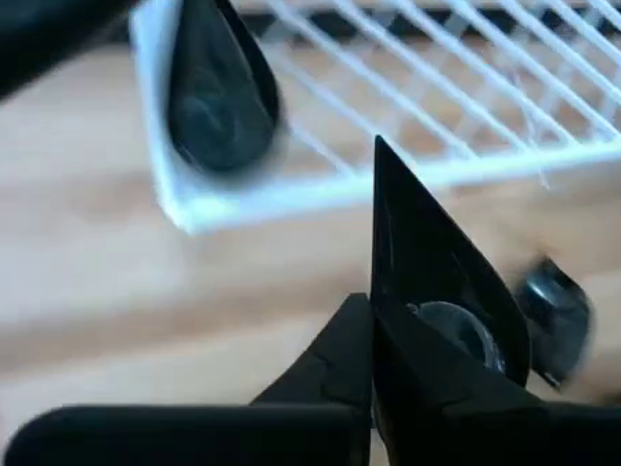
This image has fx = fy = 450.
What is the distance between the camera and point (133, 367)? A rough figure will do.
32 centimeters.
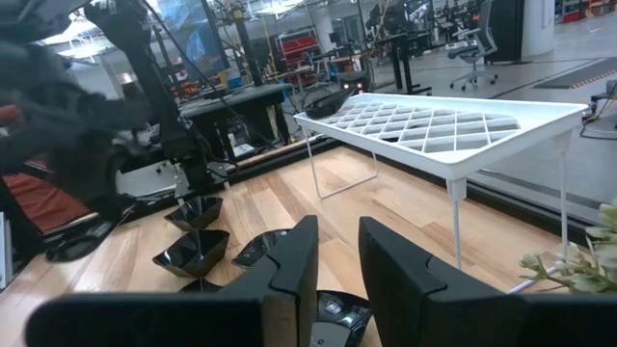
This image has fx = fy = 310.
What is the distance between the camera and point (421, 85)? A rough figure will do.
422 centimeters.
